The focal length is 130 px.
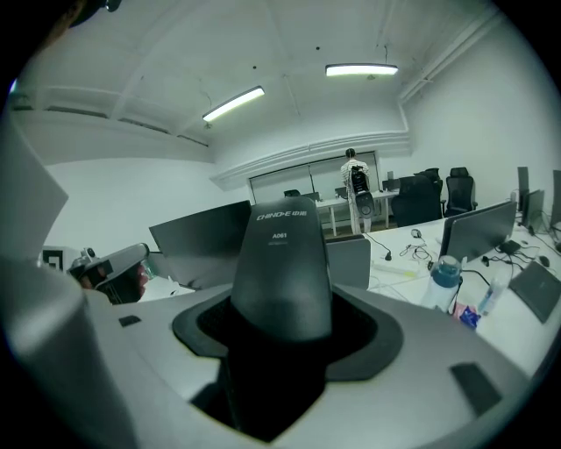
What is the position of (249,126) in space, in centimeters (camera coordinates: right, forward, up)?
(-93.5, 309.4, 258.5)

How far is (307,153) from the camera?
2955 mm

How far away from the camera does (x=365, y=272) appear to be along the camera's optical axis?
1.431 feet

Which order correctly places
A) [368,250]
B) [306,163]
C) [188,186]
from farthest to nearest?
[306,163] → [188,186] → [368,250]

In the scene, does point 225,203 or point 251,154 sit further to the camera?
point 225,203

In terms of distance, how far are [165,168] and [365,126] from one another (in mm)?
4648

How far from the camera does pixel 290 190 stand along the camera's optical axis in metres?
2.46

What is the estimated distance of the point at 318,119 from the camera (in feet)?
8.81

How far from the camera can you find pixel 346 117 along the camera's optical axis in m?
2.50

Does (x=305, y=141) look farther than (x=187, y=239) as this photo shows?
Yes

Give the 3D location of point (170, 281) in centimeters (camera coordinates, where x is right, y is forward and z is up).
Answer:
(-89.4, 80.5, -47.0)

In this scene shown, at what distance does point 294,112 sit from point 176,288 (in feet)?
12.82

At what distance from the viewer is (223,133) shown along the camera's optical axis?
331.6cm

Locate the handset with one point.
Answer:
(280, 264)

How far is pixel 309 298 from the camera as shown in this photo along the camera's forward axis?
3.31 inches

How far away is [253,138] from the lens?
3.19m

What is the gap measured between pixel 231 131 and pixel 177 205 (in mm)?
2534

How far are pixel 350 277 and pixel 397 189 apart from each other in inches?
135.55
